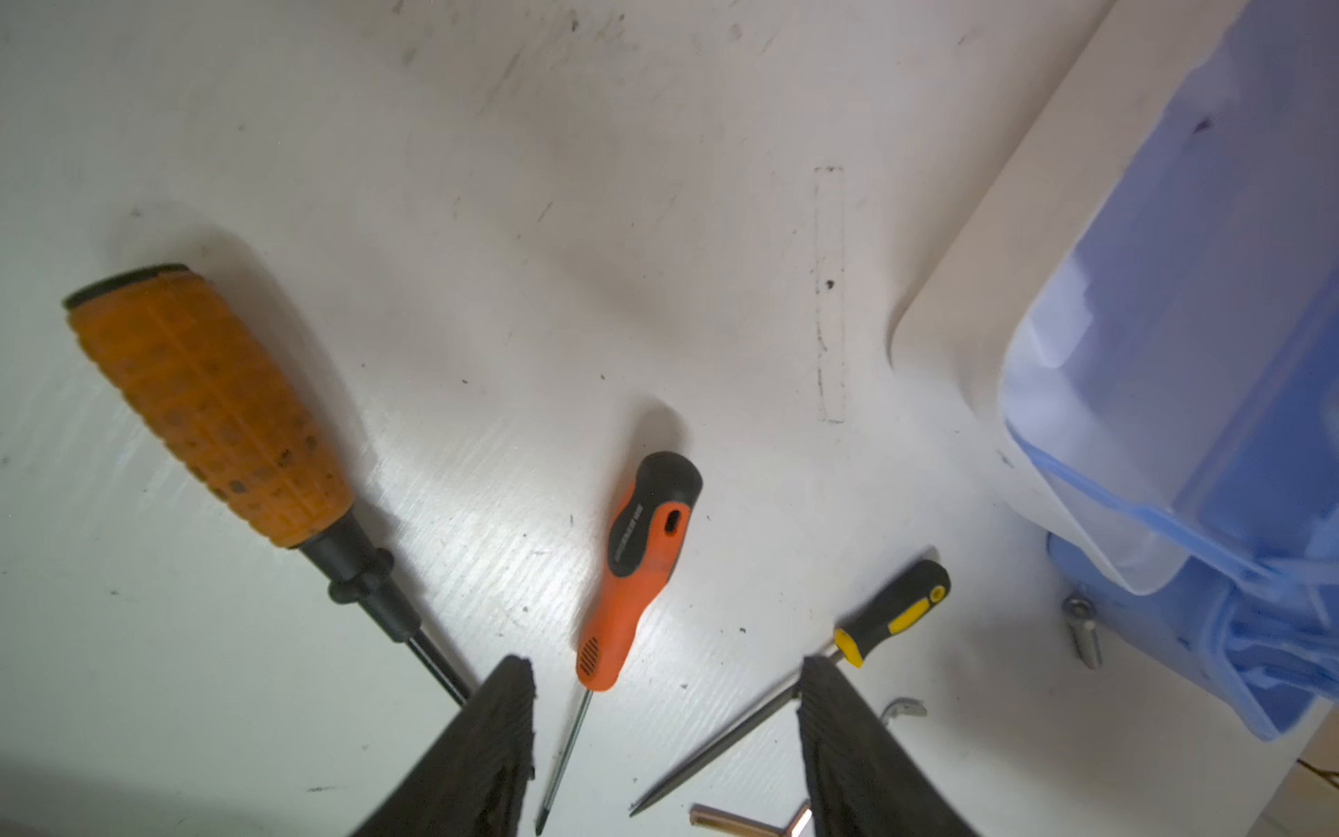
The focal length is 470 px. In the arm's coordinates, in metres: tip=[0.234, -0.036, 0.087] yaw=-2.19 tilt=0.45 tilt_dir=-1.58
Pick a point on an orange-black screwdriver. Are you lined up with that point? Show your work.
Orange-black screwdriver: at (648, 530)
Going straight down, the gripper lands at: (581, 523)
Gap right in the picture ≈ 0.017 m
Gap up in the picture ≈ 0.006 m
Picture right, in the arm's axes = (cos(yaw), sin(yaw)) = (cos(-2.19), sin(-2.19)) = (-0.580, -0.814)
Picture up, in the arm's axes = (-sin(yaw), cos(yaw)) = (0.814, -0.580)
Move = gap right * picture right + gap up * picture up = 0.017 * (-0.580, -0.814) + 0.006 * (0.814, -0.580) = (-0.005, -0.017) m
Target = tip + move = (0.234, -0.036) + (-0.005, -0.017) = (0.229, -0.053) m
Length of the move = sqrt((-0.005)^2 + (-0.017)^2) = 0.018 m
Lined up (within 0.02 m)? 0.018 < 0.02, so yes
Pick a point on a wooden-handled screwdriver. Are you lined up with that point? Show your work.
Wooden-handled screwdriver: at (164, 338)
Going straight down, the gripper lands at: (581, 523)
Gap right in the picture ≈ -0.091 m
Gap up in the picture ≈ 0.064 m
Picture right, in the arm's axes = (cos(yaw), sin(yaw)) = (cos(-2.19), sin(-2.19)) = (-0.580, -0.814)
Picture up, in the arm's axes = (-sin(yaw), cos(yaw)) = (0.814, -0.580)
Move = gap right * picture right + gap up * picture up = -0.091 * (-0.580, -0.814) + 0.064 * (0.814, -0.580) = (0.105, 0.037) m
Target = tip + move = (0.234, -0.036) + (0.105, 0.037) = (0.339, 0.001) m
Length of the move = sqrt(0.105^2 + 0.037^2) = 0.111 m
Lined up (within 0.02 m)? 0.111 >= 0.02, so no
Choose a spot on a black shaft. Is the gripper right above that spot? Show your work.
Black shaft: at (429, 655)
Going straight down, the gripper lands at: (581, 523)
Gap right in the picture ≈ -0.051 m
Gap up in the picture ≈ -0.032 m
Picture right, in the arm's axes = (cos(yaw), sin(yaw)) = (cos(-2.19), sin(-2.19)) = (-0.580, -0.814)
Picture up, in the arm's axes = (-sin(yaw), cos(yaw)) = (0.814, -0.580)
Move = gap right * picture right + gap up * picture up = -0.051 * (-0.580, -0.814) + (-0.032) * (0.814, -0.580) = (0.004, 0.060) m
Target = tip + move = (0.234, -0.036) + (0.004, 0.060) = (0.238, 0.024) m
Length of the move = sqrt(0.004^2 + 0.060^2) = 0.060 m
Lined up (within 0.02 m)? 0.060 >= 0.02, so no
